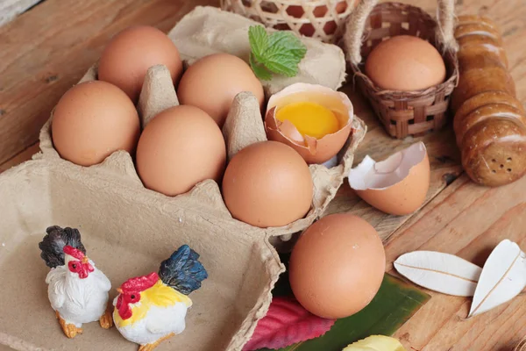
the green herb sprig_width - 3.1 cm
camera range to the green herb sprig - 59.4 cm
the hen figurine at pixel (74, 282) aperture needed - 2.8 cm
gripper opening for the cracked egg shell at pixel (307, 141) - 4.5 cm
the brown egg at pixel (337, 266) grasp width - 4.6 cm
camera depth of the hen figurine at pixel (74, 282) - 50.8 cm
